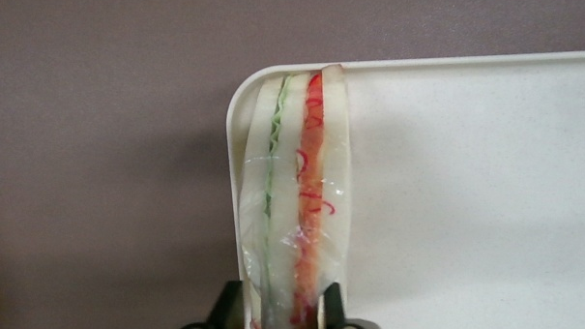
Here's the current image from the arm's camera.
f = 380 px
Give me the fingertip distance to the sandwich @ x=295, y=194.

47 millimetres

